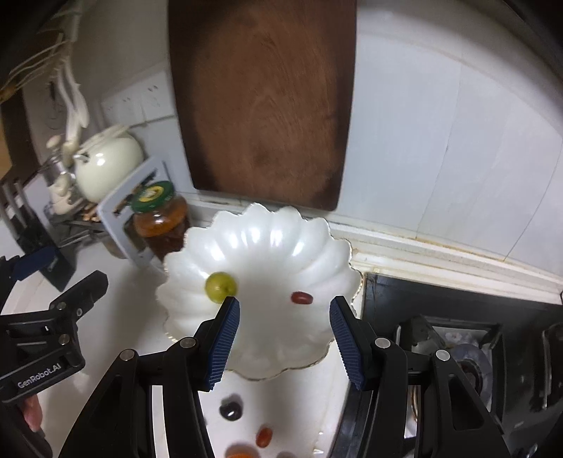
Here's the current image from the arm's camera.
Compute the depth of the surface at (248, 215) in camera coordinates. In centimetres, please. 37.6 cm.
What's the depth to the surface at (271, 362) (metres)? 0.231 m.
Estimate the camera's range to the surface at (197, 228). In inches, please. 13.5 in.
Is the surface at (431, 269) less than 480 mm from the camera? Yes.
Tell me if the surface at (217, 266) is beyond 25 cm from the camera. Yes.
